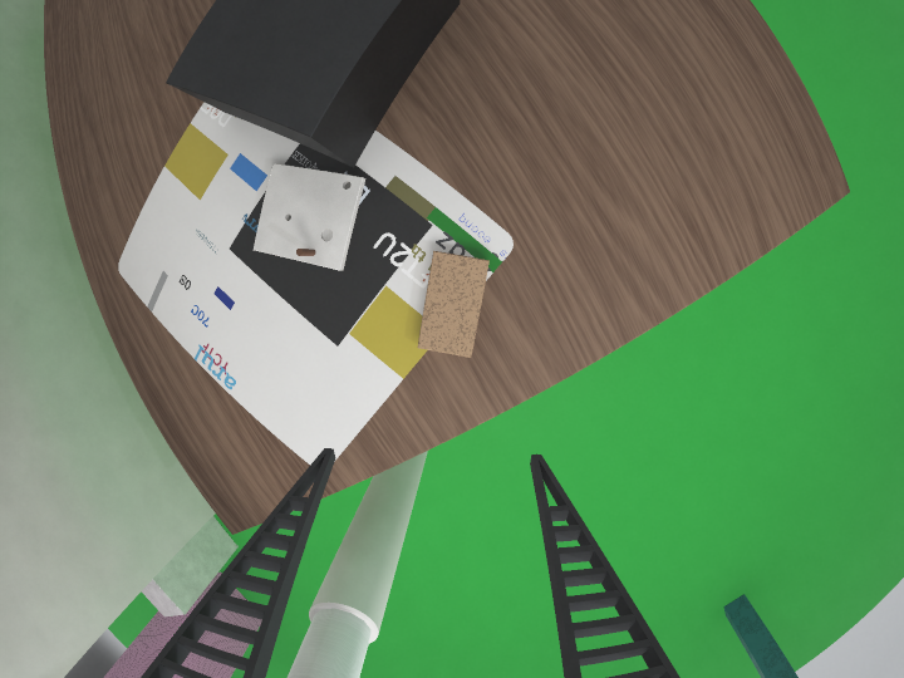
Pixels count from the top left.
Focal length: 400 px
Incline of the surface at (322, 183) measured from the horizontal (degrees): 0°
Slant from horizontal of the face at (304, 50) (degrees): 0°
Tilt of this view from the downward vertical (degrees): 12°
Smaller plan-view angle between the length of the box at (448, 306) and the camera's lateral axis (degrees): 80°
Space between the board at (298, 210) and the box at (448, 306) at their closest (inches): 3 inches
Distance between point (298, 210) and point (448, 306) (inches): 6 inches
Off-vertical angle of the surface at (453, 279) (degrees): 90°
